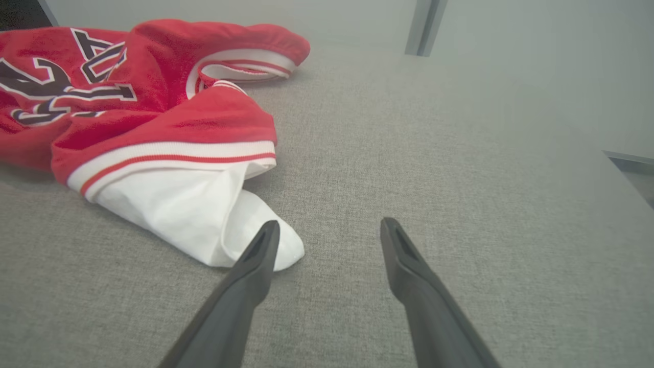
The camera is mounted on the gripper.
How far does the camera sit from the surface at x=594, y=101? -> Approximately 26.0 inches.
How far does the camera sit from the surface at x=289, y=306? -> Approximately 5.0 inches.
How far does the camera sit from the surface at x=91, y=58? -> Approximately 7.5 inches.
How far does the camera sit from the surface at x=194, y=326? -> Approximately 2.4 inches.
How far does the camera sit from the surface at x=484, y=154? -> Approximately 8.2 inches.
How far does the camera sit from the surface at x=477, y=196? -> Approximately 7.0 inches.
